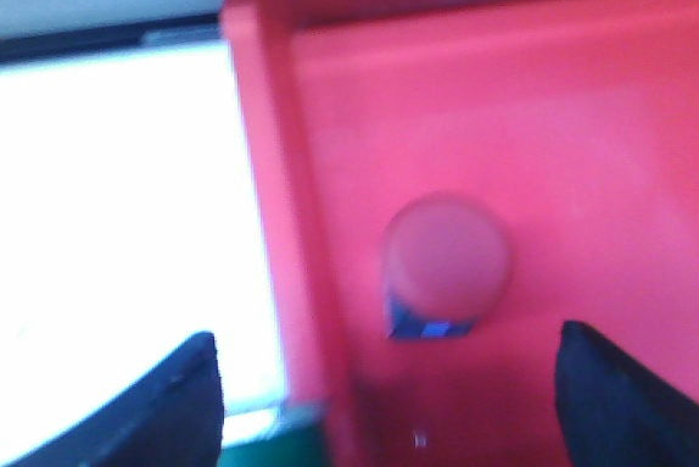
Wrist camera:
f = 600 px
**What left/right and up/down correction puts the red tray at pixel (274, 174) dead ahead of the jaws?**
That's 4.5 centimeters to the left and 0.5 centimeters up.

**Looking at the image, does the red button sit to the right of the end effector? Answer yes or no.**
Yes

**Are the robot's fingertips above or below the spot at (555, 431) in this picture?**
The robot's fingertips appear above the spot at (555, 431) in the picture.

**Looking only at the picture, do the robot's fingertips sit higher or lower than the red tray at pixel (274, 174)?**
The robot's fingertips are lower in the picture.

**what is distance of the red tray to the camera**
22.1 centimeters.

